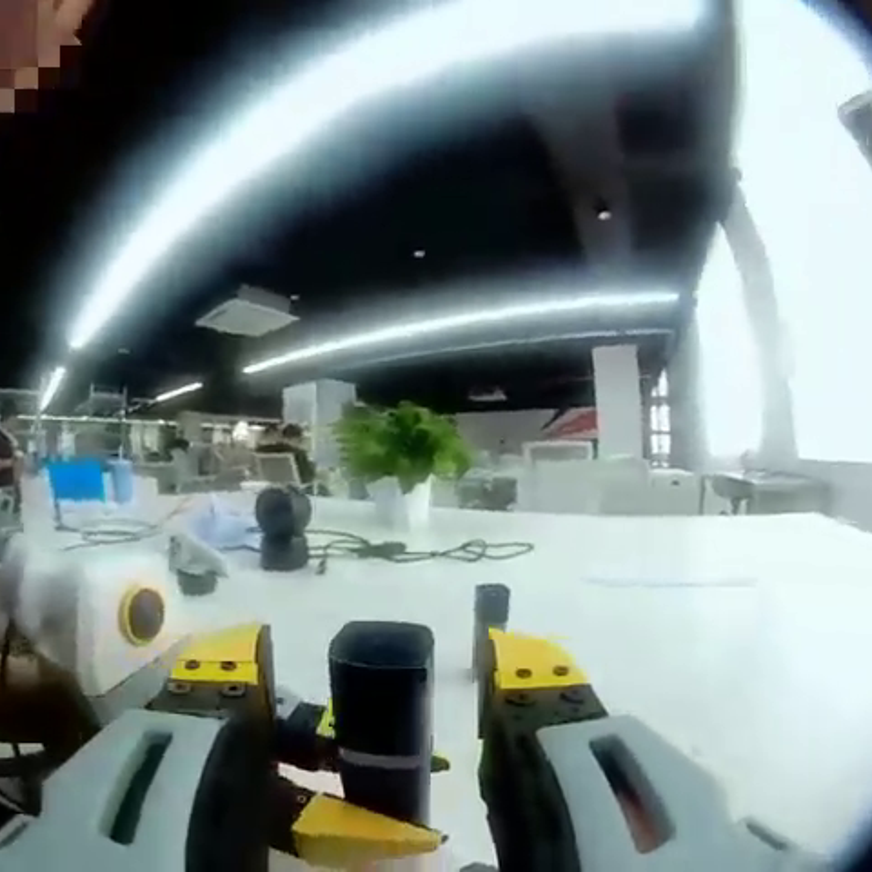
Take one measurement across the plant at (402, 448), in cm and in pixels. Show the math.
Real size ≈ 20.8 cm
Opposite edges: (398, 406), (407, 491)
Size in the image = √((407 − 398)² + (491 − 406)²) = 85 px
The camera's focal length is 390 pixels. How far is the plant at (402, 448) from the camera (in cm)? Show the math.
Distance from the camera = focal length × real size ÷ size in the image = 390 × 20.8 ÷ 85 = 95.4 cm
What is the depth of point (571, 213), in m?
2.194
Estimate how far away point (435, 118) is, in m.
1.491
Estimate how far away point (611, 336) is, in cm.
417.6
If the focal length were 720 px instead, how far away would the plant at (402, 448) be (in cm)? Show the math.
Distance from the camera = focal length × real size ÷ size in the image = 720 × 20.8 ÷ 85 = 176.2 cm
